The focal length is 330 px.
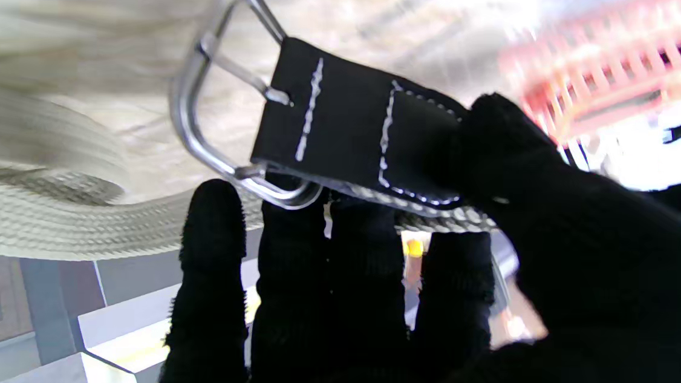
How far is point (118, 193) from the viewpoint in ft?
0.602

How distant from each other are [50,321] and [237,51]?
1.053 ft

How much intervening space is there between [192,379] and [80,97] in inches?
5.40

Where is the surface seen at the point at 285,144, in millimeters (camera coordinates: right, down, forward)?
(-13, -11, 77)

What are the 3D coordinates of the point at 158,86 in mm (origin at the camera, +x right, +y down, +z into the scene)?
(-87, -50, 160)

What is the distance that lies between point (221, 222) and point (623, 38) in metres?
0.418

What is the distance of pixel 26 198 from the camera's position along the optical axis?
0.149 m

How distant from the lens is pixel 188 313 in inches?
3.71

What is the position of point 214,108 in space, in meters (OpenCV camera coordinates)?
(-0.075, -0.049, 0.199)

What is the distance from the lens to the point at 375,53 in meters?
0.197

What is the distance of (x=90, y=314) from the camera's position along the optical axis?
32.0cm

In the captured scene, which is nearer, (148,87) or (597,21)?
(148,87)

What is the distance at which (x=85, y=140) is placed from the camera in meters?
0.161

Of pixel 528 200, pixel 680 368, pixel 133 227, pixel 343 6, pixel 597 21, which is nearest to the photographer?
pixel 680 368

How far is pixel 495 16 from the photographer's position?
20.2cm

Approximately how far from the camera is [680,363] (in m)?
0.039

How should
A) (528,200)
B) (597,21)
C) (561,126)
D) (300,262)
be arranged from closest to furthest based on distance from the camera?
(528,200) < (300,262) < (597,21) < (561,126)

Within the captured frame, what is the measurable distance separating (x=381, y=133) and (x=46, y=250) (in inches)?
6.84

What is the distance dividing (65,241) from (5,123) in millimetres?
63

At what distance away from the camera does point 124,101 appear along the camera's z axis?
162 mm

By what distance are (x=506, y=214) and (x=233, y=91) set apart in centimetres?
16.6

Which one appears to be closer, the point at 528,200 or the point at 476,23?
the point at 528,200

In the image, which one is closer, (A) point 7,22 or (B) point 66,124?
(A) point 7,22
